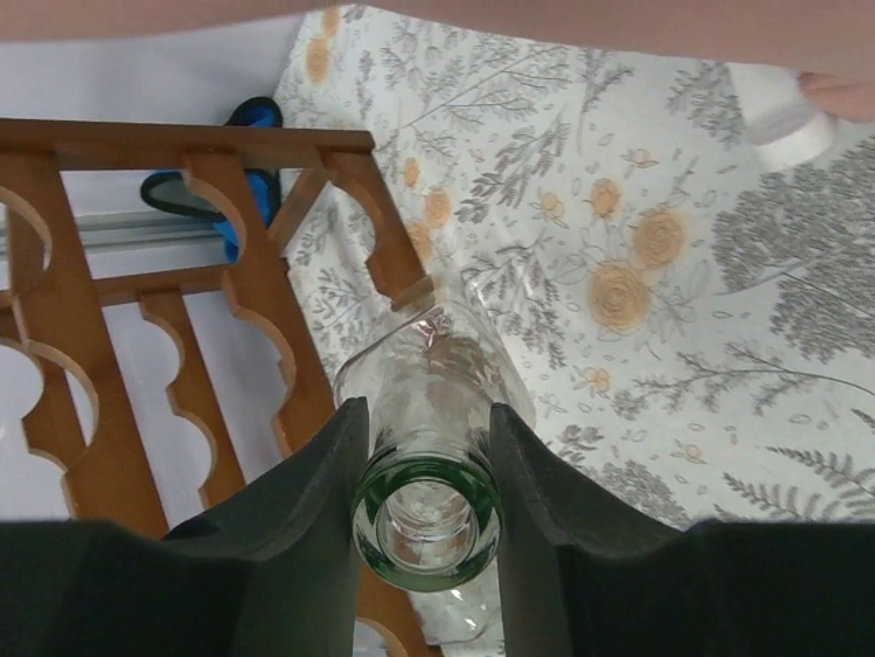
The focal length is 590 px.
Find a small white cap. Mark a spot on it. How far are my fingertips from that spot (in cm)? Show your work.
Where the fingertips would meet: at (433, 409), depth: about 14.9 cm
Small white cap: at (790, 136), depth: about 22.5 cm
Ahead = object depth - fingertip depth = 22.5 - 14.9 = 7.6 cm
Right of the fingertips: about 13.7 cm
Down from the fingertips: about -9.6 cm
Distance = sqrt(ahead^2 + right^2 + down^2) = sqrt(7.6^2 + 13.7^2 + (-9.6)^2) = 18.4 cm
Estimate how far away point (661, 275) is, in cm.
31.0
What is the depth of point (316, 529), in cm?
7.0
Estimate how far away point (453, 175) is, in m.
0.415
